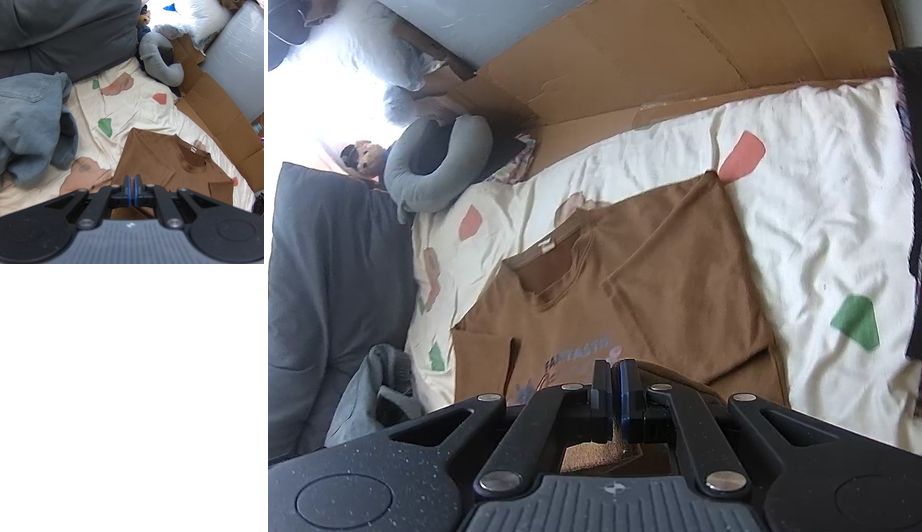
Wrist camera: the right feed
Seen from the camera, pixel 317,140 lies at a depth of 77 cm.
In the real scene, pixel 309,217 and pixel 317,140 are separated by 21 cm, point to point.
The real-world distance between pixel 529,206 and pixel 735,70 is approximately 42 cm.
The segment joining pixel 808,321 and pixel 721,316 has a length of 9 cm.
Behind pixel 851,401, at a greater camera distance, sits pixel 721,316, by 12 cm.
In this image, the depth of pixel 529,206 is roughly 70 cm.
